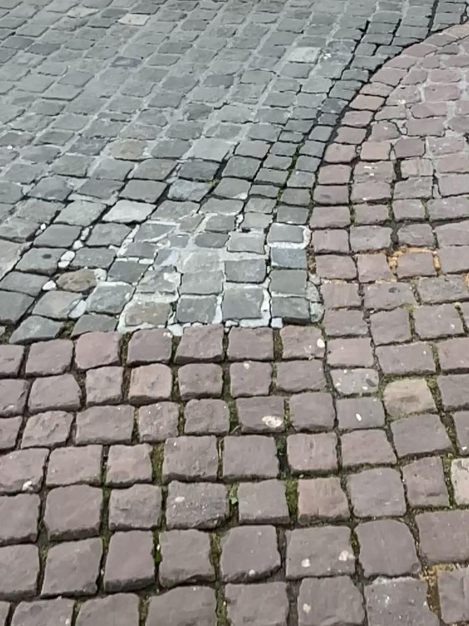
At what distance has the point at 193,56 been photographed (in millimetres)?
3466

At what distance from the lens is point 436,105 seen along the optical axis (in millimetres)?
3085

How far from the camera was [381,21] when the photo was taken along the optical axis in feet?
11.9

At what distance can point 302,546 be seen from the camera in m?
1.85

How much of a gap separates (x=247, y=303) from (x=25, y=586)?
0.82 m

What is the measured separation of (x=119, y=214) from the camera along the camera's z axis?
2.71 m

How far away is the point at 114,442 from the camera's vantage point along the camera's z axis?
6.81 ft

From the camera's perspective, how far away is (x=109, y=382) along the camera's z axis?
2.21 m

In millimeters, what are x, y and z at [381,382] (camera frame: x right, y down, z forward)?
(299, 141, 2153)

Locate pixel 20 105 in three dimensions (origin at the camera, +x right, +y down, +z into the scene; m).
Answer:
(-0.66, -0.64, 3.24)

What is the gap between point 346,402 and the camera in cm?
212

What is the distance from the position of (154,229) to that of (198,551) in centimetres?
101

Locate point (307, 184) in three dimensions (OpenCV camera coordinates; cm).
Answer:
(19, -34, 279)

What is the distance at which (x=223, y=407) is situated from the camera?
2.13 metres
